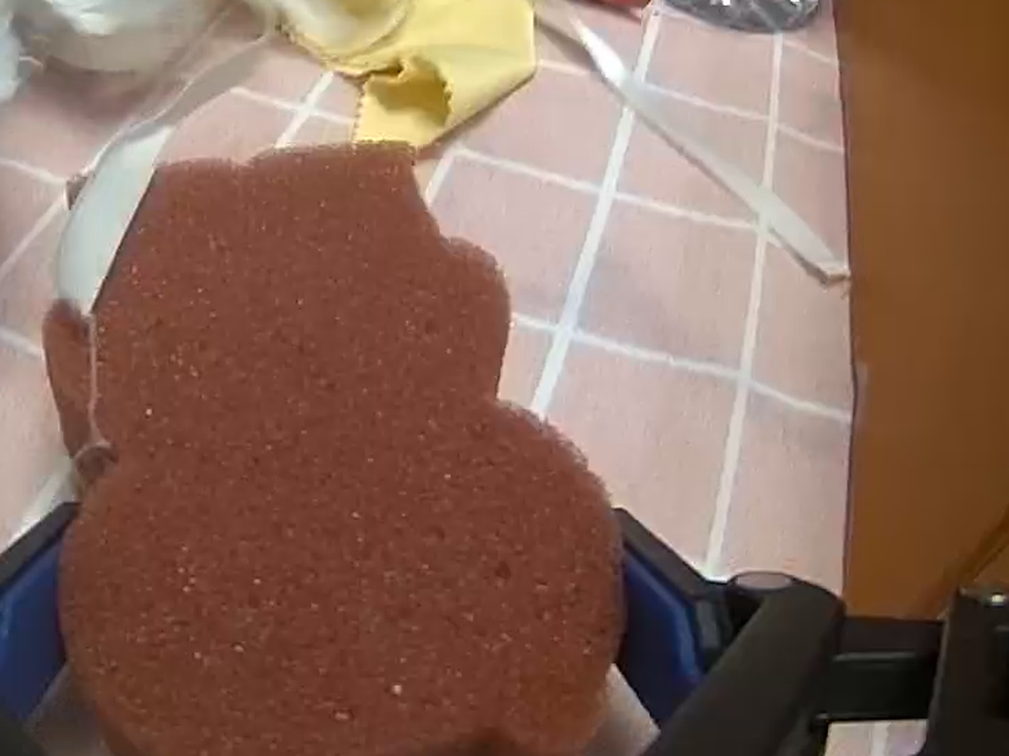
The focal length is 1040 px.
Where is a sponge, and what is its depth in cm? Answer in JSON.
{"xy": [335, 567], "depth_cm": 11.7}
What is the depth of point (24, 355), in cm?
20.5
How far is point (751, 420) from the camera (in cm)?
19.9
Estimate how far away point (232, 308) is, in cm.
14.5
